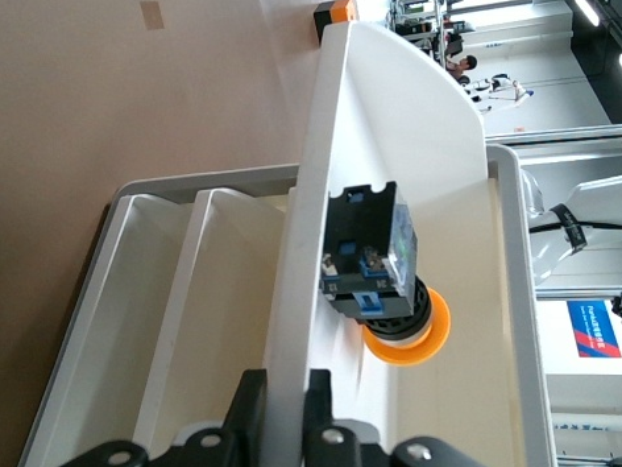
<question>From this vantage point, how far off is the spot at pixel (x=357, y=41)?
(A) 44in
(B) 9in
(C) 16in
(D) 26in</question>
<answer>B</answer>
<question>From this vantage point, how far off is the button located at (x=380, y=281)?
(A) 7in
(B) 5in</question>
<answer>A</answer>
<question>From this vantage point, how far off is the spot at pixel (x=388, y=319)?
(A) 20in
(B) 9in
(C) 13in</question>
<answer>B</answer>
<question>From this vantage point, how far off is the spot at pixel (x=403, y=377)?
(A) 47in
(B) 11in
(C) 23in
(D) 98in</question>
<answer>B</answer>
<question>From this vantage point, how far off is the spot at pixel (x=297, y=401)?
(A) 8in
(B) 6in</question>
<answer>B</answer>
<question>From this vantage point, how far off is the spot at pixel (x=521, y=442)?
(A) 9in
(B) 70in
(C) 18in
(D) 36in</question>
<answer>A</answer>
